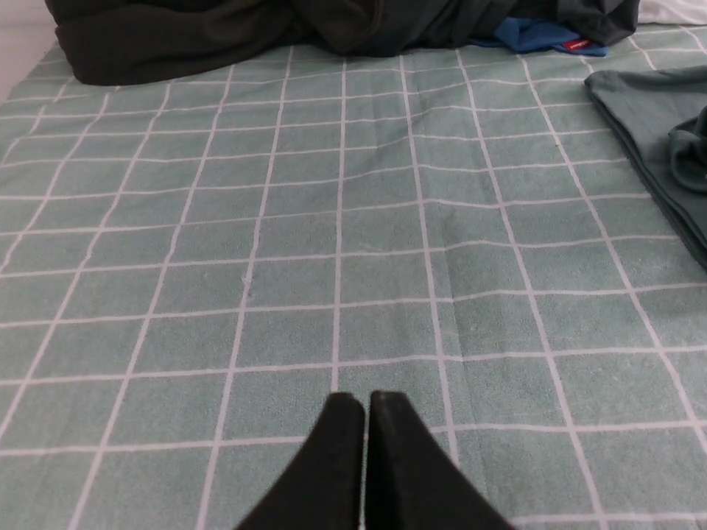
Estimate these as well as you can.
**Which lies at a shorter distance from the camera: point (577, 382) or point (129, 174)? Answer in a sentence.**
In the comparison between point (577, 382) and point (129, 174), the closer to the camera is point (577, 382).

**Does the camera see point (250, 386) from a shorter distance than point (458, 146)?**
yes

**Is point (411, 37) in excess of 400 millimetres from the lens?**
yes

**Point (420, 96) and point (482, 345): which one is nearer to the camera? Answer in a sentence.**
Comparing point (420, 96) and point (482, 345), the smaller distance from the camera belongs to point (482, 345).

